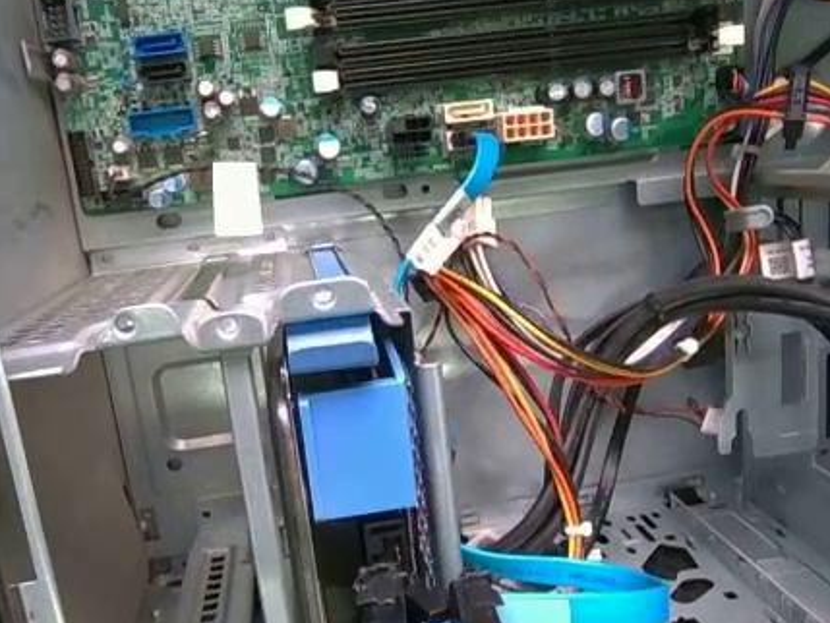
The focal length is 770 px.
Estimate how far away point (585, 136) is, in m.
0.28
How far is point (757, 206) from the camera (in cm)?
26.6
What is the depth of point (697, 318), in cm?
26.2
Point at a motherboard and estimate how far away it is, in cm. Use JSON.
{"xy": [318, 16], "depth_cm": 25.6}
